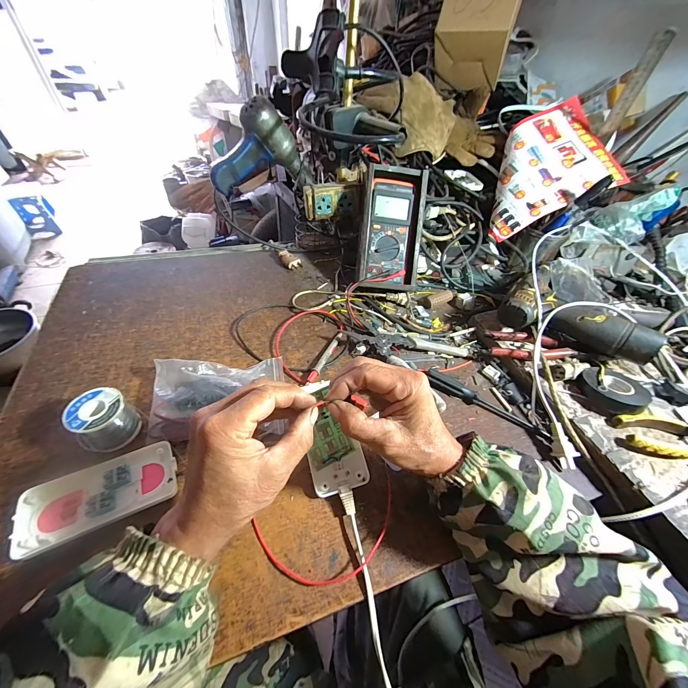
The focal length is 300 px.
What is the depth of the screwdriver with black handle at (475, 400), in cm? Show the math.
Endpoints: (425, 374), (550, 437)
Physical size ≈ 19.2 cm
Size in pixels = √((550 - 425)² + (437 - 374)²) = 140 px
Distance from the camera = focal length · physical size / size in pixels = 300 · 19.2 / 140 = 41.1 cm
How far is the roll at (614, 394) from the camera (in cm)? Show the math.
Endpoints: (577, 377), (647, 406)
Physical size ≈ 10.3 cm
Size in pixels = √((647 - 577)² + (406 - 377)²) = 76 px
Distance from the camera = focal length · physical size / size in pixels = 300 · 10.3 / 76 = 40.7 cm
